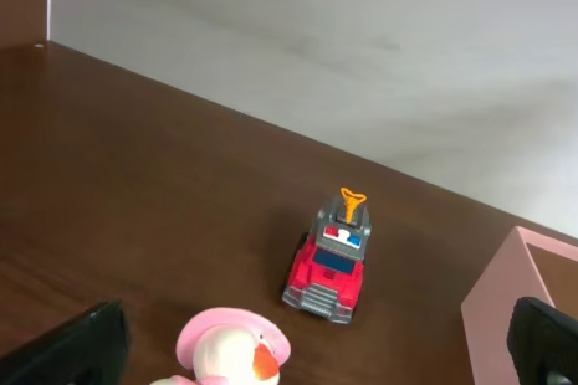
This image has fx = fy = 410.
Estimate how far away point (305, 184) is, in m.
0.51
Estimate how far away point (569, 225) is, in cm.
62.1
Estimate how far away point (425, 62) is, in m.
0.56
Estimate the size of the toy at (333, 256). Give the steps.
Actual span ≈ 10.7 cm
Endpoints: (313, 313), (356, 194)
Apparent span = √((356 − 313)² + (313 − 194)²) = 127 px
